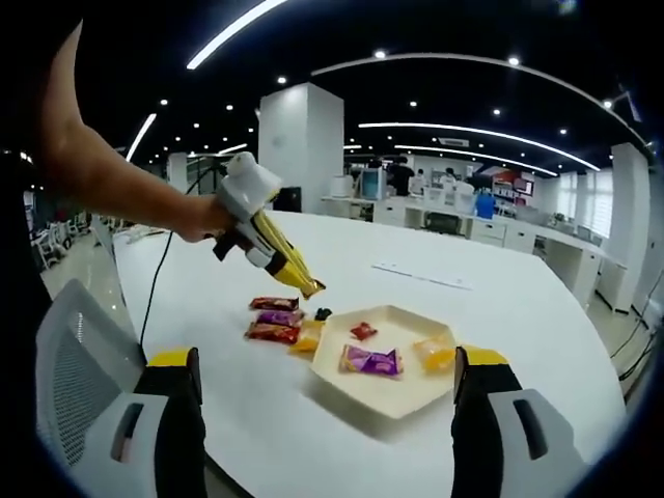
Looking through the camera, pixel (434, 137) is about 482 cm away.
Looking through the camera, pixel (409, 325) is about 34 cm away.
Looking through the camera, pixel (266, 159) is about 307 cm away.
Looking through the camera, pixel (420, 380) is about 24 cm away.
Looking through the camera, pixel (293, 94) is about 254 cm away.
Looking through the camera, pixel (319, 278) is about 55 cm away.
